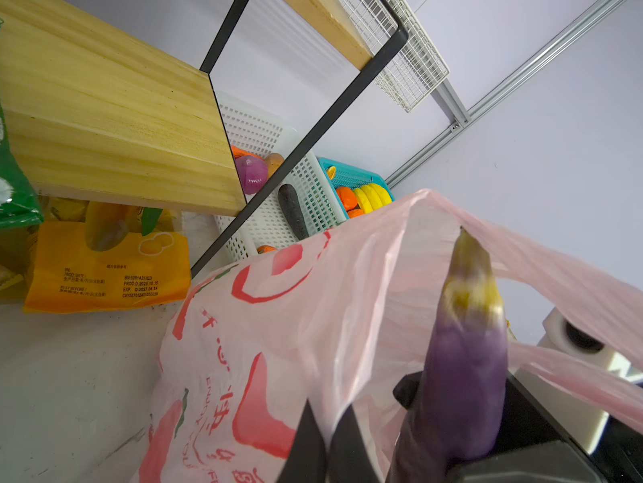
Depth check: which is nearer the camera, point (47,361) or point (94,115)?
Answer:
point (94,115)
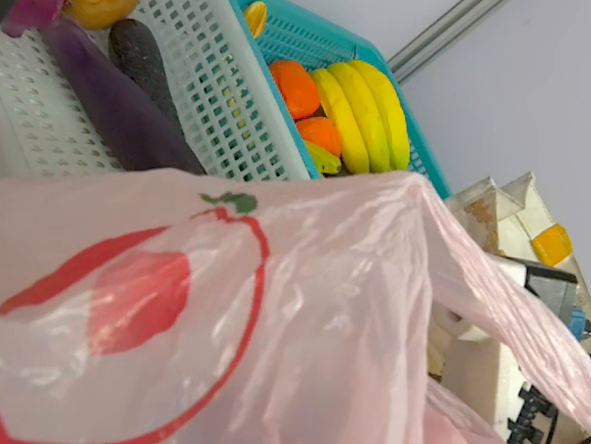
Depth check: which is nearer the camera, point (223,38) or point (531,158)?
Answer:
point (223,38)
